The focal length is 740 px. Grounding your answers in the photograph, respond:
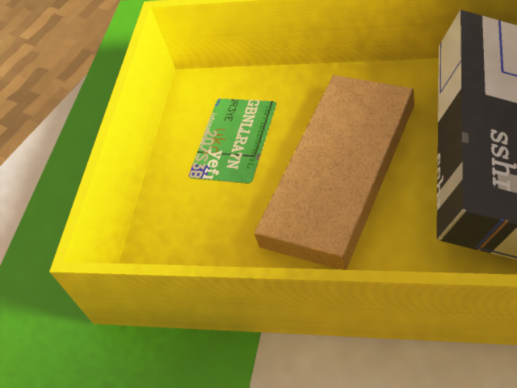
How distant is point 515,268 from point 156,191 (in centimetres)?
27.6

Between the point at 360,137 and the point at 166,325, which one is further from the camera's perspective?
the point at 360,137

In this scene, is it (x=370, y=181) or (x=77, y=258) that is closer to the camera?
(x=77, y=258)

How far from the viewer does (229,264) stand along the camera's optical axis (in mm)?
535

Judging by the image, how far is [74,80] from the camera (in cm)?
166.0

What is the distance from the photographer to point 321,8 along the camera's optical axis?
58.8 centimetres

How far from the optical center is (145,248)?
0.558 metres

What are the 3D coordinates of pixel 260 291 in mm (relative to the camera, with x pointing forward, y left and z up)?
(452, -1, -60)

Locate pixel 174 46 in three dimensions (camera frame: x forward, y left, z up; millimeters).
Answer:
(647, 73, 129)

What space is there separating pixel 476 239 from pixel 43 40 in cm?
151.6

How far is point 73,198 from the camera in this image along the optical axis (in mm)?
607

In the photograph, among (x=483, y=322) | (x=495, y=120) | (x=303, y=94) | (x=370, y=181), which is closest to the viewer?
(x=483, y=322)

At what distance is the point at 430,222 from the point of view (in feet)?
1.710

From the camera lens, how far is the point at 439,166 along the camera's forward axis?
497mm

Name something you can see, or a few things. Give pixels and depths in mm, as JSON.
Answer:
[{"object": "card", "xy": [233, 141], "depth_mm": 604}]

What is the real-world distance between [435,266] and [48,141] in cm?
35.6

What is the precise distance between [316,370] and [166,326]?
11.1 cm

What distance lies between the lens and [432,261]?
503mm
